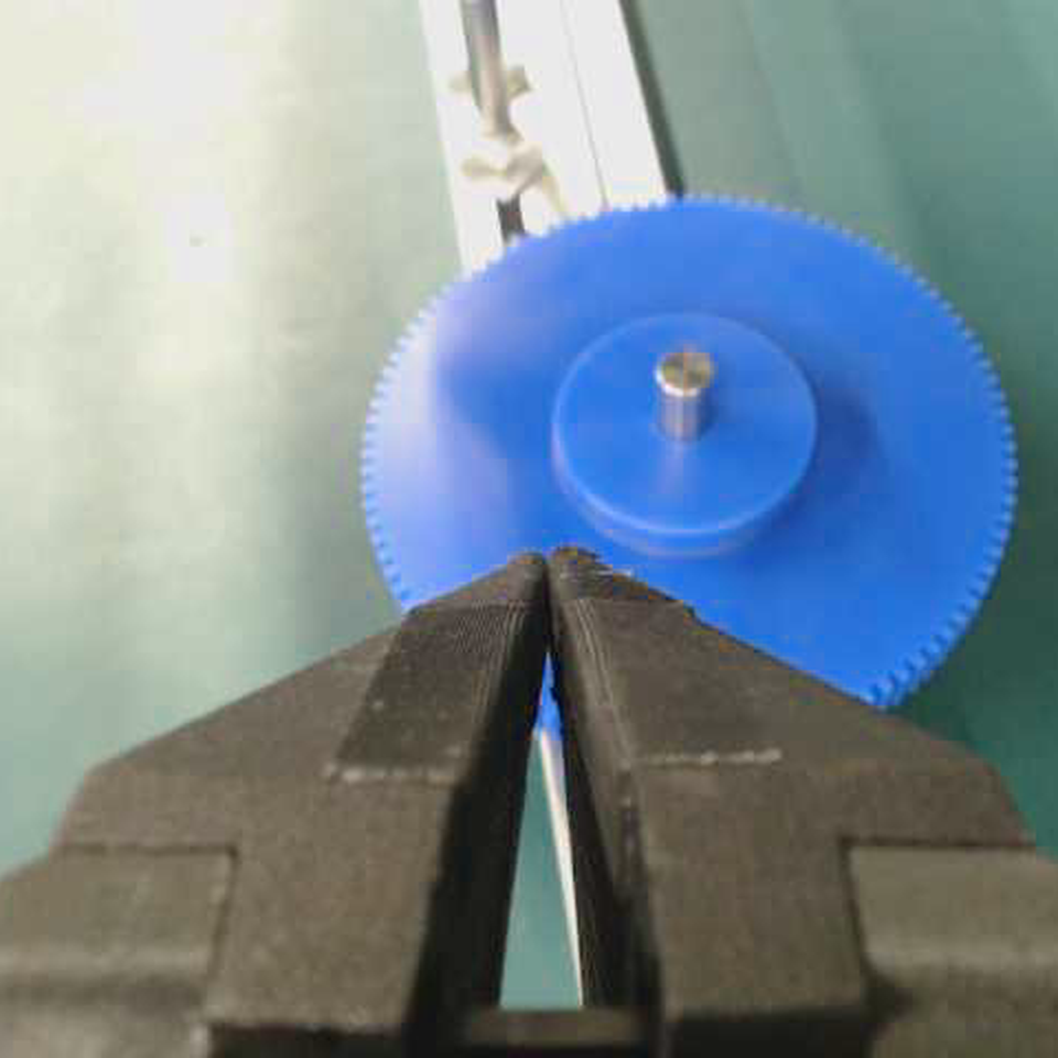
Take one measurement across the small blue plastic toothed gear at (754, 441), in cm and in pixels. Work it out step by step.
Real span ≈ 15.0 cm
Edges: (388, 364), (1011, 496)
Apparent span = √((1011 − 388)² + (496 − 364)²) = 637 px
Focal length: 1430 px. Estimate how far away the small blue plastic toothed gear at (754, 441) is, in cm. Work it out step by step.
Distance = focal length × real span / apparent span = 1430 × 15.0 / 637 = 33.7 cm
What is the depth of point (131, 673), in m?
0.375
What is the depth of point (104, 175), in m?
0.460
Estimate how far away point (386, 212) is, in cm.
44.4
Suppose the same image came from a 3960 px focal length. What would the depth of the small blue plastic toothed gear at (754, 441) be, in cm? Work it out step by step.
Distance = focal length × real span / apparent span = 3960 × 15.0 / 637 = 93.2 cm
